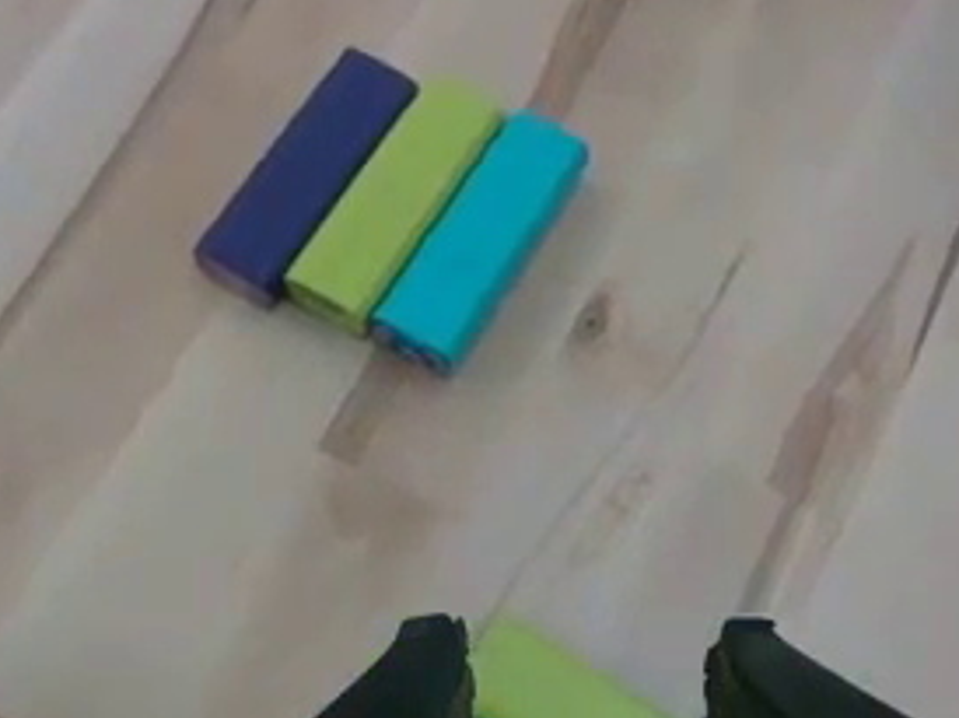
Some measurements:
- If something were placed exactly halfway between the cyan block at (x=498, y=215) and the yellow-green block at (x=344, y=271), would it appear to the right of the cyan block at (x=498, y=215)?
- no
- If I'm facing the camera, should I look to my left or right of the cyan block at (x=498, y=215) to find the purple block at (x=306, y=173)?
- right
